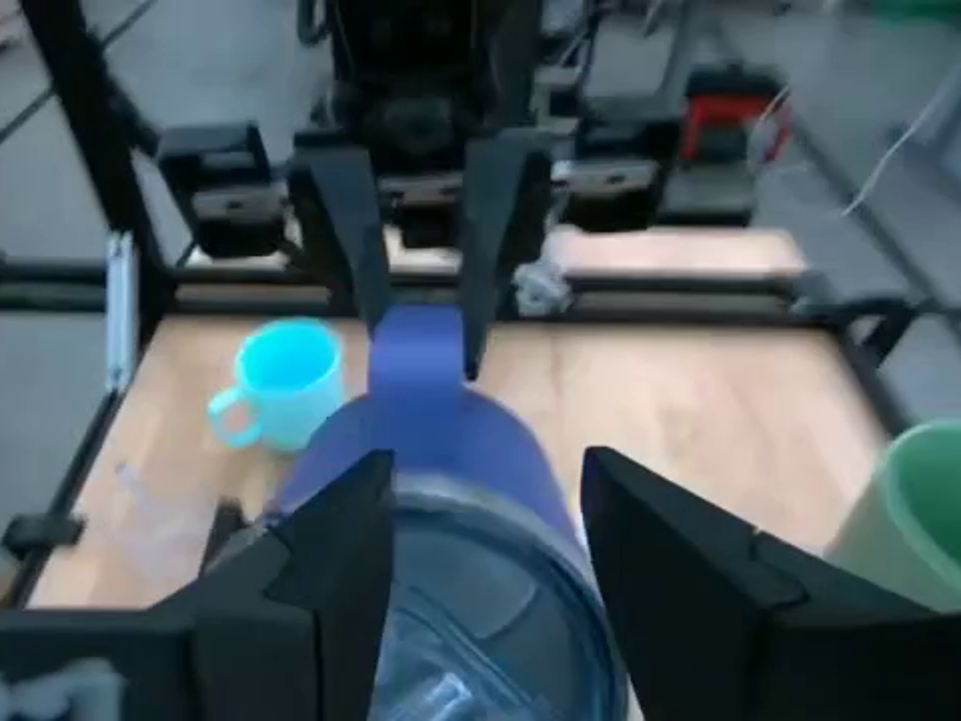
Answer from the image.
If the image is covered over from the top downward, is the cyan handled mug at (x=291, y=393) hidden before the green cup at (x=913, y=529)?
yes
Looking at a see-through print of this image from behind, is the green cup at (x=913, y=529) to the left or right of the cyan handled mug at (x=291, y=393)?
left
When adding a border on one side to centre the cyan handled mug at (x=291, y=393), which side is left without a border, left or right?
right
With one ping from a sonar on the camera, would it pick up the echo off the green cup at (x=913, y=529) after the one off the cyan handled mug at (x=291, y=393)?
no
